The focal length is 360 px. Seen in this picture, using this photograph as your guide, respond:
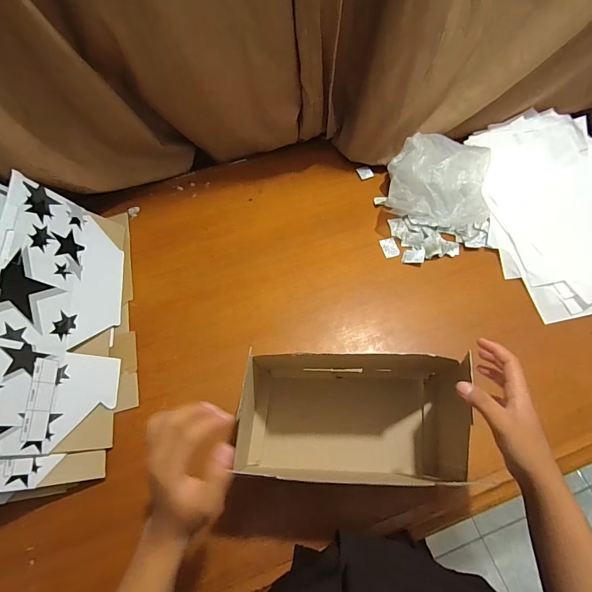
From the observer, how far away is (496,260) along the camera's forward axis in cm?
67.4

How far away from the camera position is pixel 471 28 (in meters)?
0.583

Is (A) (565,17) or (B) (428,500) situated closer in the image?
(B) (428,500)

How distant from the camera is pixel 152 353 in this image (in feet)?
1.985

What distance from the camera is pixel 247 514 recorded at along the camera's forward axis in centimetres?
56.8

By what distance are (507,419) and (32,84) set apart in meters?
0.754

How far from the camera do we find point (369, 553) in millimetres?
311

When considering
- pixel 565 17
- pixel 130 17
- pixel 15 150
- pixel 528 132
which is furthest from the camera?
pixel 528 132

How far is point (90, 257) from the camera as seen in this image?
634 millimetres

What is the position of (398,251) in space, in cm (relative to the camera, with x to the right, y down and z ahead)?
(19.7, -8.6, 69.0)

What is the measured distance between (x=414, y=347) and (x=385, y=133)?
1.363 ft

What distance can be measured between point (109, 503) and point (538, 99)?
111.5 centimetres

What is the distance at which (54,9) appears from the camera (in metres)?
0.487

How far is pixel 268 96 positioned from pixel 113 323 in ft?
1.619

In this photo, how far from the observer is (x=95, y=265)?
2.089ft

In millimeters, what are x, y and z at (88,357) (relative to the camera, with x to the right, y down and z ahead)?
(-328, 97, 566)

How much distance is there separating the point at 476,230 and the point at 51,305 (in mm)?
751

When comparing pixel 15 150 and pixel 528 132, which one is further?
pixel 528 132

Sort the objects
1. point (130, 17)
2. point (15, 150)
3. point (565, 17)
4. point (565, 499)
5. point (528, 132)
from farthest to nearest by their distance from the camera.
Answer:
point (528, 132) > point (565, 17) > point (15, 150) > point (130, 17) > point (565, 499)

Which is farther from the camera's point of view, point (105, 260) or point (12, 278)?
point (105, 260)

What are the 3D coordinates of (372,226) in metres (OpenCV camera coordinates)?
(0.153, -0.140, 0.720)

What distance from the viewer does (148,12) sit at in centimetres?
48.4

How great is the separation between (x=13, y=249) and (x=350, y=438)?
572mm
